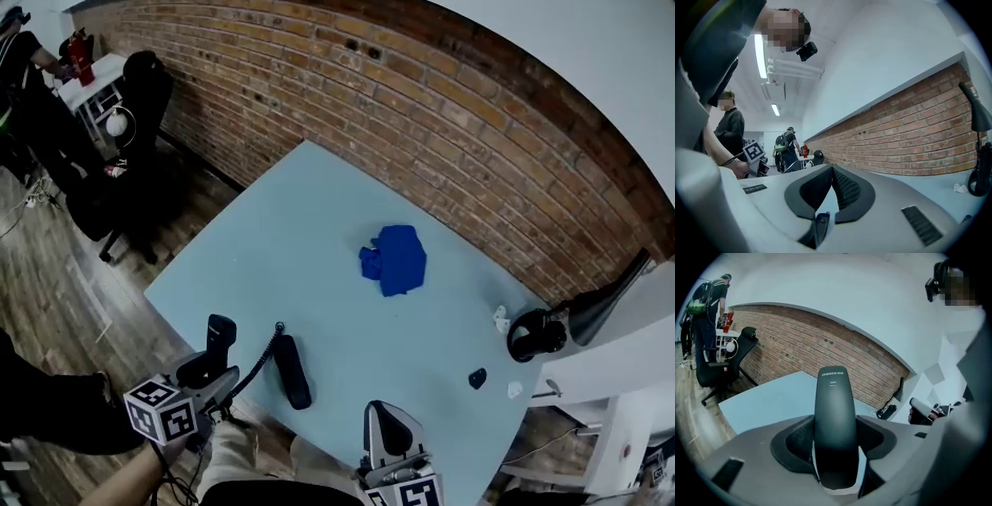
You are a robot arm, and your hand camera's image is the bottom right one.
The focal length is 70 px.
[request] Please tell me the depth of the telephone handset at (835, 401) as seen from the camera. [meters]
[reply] 0.084
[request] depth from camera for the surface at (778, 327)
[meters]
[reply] 0.742
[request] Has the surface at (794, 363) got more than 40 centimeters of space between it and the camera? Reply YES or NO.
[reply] YES
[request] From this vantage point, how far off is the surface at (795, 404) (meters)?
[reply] 0.369
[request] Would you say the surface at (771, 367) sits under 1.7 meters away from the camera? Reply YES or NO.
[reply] YES
